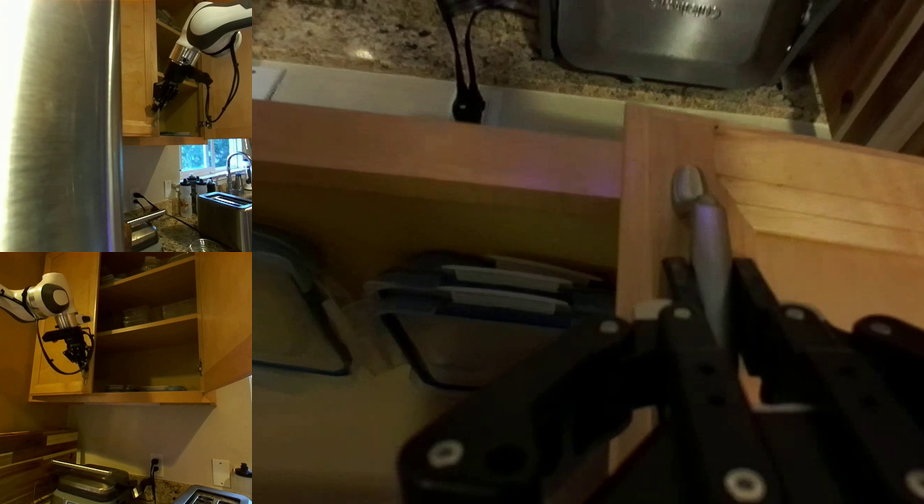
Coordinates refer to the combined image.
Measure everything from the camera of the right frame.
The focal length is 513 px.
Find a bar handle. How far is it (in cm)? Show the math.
Pixel: (710, 230)
Edges: (690, 260), (730, 248)
Size in the image = sqrt((730 - 690)^2 + (260 - 248)^2) = 42 px
Physical size: about 1.3 cm
Depth = focal length * physical size / size in the image = 513 * 1.3 / 42 = 15.9 cm
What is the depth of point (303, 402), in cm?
51.3
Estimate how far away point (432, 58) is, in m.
0.742
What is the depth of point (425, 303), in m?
0.333
